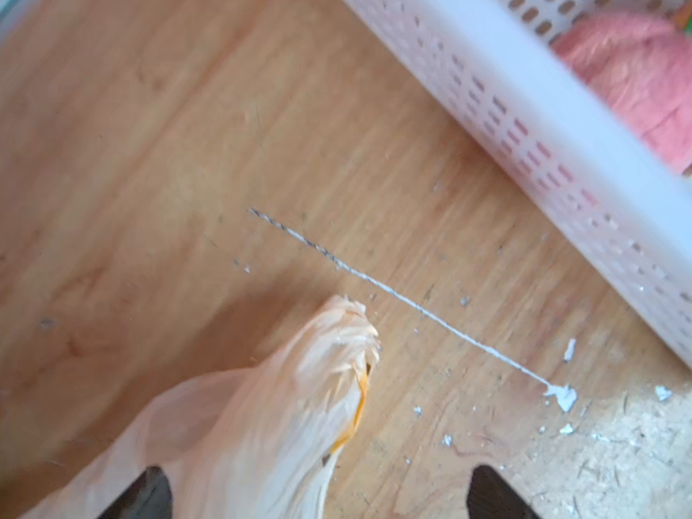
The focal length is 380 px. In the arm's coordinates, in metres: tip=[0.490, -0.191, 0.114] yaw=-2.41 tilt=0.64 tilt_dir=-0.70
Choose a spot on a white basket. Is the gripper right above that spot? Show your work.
White basket: pixel (683, 249)
Where the gripper would land: (335, 421)
Gap right in the picture ≈ 0.089 m
Gap up in the picture ≈ 0.053 m
Picture right, in the arm's axes = (cos(yaw), sin(yaw)) = (cos(-2.41), sin(-2.41)) = (-0.744, -0.668)
Picture up, in the arm's axes = (-sin(yaw), cos(yaw)) = (0.668, -0.744)
Move = gap right × picture right + gap up × picture up = 0.089 × (-0.744, -0.668) + 0.053 × (0.668, -0.744) = (-0.031, -0.099) m
New position = tip + move = (0.490, -0.191) + (-0.031, -0.099) = (0.459, -0.290) m
Length of the move = √((-0.031)² + (-0.099)²) = 0.104 m
Lined up (within 0.02 m)? 0.104 ≥ 0.02, so no
